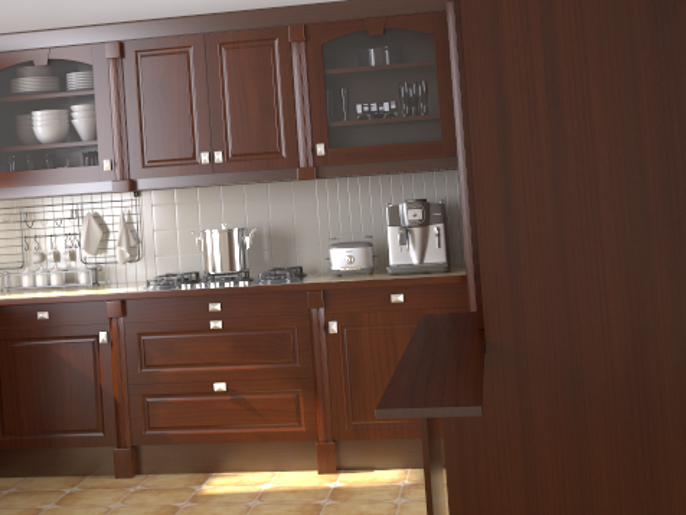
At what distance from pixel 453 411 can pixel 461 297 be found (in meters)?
3.05

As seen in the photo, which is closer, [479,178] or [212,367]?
[479,178]

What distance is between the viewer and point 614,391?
10.9ft

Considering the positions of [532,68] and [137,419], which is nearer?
[532,68]

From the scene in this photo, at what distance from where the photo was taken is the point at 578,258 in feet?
10.9

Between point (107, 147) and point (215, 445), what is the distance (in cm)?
141

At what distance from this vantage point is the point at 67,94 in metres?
5.74

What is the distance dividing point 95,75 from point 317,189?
3.90 feet

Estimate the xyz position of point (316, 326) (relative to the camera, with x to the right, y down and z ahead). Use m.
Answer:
(-0.12, 0.29, 5.52)

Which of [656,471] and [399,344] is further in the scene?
[399,344]

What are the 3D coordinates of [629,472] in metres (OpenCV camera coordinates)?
(0.71, 0.53, 3.34)

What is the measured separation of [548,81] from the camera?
330cm

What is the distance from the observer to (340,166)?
563cm

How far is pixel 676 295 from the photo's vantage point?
3302 millimetres

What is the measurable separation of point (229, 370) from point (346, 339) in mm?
530

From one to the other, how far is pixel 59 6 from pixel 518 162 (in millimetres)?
3555

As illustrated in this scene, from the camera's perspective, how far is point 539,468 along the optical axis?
337 centimetres

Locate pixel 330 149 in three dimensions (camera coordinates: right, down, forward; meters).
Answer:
(-0.05, -0.48, 5.61)

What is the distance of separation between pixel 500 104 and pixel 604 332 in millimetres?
633

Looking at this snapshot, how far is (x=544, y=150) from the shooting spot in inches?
130

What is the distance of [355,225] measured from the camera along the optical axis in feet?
20.0
